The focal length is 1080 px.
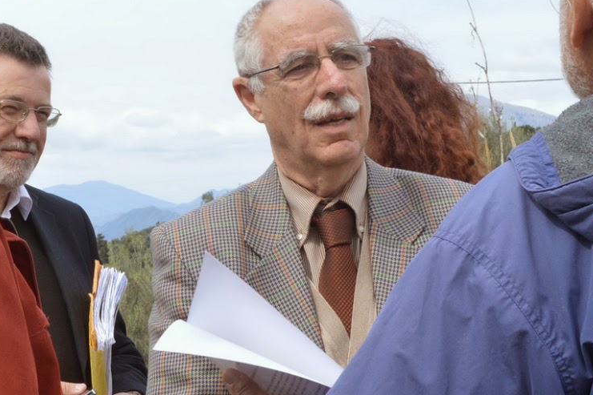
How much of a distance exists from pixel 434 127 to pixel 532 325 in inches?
98.8

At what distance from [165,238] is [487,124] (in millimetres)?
2899

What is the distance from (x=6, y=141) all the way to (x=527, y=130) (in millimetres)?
3642

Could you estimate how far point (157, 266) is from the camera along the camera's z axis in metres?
3.17

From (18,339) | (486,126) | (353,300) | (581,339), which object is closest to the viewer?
(18,339)

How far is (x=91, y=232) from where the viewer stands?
4.40 meters

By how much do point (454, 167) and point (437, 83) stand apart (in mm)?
356

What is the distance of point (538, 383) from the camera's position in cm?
166

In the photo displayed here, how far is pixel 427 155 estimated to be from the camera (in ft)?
13.4

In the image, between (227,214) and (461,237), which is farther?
(227,214)

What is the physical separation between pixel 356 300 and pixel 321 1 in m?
0.99

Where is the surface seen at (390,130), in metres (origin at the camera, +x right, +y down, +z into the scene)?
(0.35, -0.25, 4.09)

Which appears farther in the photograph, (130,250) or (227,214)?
(130,250)

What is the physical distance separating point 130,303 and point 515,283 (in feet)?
26.8

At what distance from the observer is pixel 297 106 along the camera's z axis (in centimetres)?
330

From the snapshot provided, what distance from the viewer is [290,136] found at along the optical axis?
3303 millimetres

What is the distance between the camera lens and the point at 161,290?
307 cm

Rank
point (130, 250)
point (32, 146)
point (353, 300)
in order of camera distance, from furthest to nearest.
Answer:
point (130, 250)
point (32, 146)
point (353, 300)

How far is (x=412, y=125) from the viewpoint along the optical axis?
13.4ft

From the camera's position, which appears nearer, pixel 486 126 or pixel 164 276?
pixel 164 276

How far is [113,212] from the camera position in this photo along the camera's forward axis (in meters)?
15.5

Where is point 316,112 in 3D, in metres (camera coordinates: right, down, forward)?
(0.06, -0.25, 3.25)

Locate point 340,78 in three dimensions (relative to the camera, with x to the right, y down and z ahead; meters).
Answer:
(0.13, -0.37, 3.33)
